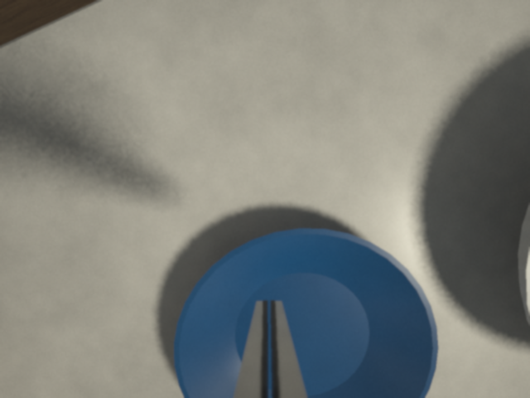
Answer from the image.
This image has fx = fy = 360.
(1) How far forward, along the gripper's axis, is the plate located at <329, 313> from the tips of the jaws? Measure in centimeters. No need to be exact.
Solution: 8 cm
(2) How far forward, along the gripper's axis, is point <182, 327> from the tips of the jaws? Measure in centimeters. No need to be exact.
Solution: 6 cm
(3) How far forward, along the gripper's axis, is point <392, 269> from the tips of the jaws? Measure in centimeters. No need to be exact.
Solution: 6 cm
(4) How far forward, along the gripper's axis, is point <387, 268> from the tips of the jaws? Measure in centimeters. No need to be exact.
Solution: 6 cm
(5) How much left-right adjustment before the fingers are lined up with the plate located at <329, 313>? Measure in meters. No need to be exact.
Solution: 0.04 m right
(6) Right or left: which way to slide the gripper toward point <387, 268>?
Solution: right
